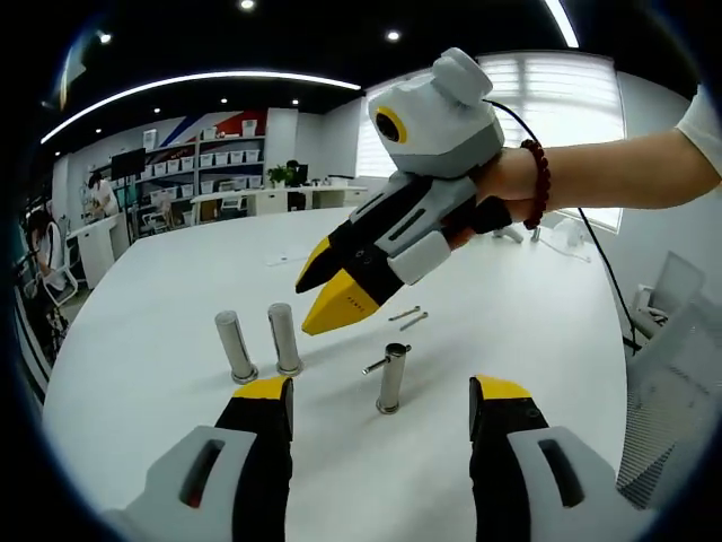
The distance between the lens and pixel (467, 330) is 27.8 cm.
The distance from the camera to pixel (281, 274) is 38.9 cm.
The 3D distance between pixel (348, 138) and pixel (467, 330) comes to 500.2 cm.
Between pixel (348, 138) and pixel (480, 435), the nearer to the camera turns out to be pixel (480, 435).
The direct distance between pixel (281, 274) and pixel (285, 264) works out to 4.6 cm.
Measured from the camera, the closer of pixel (403, 431) and pixel (355, 136) is pixel (403, 431).
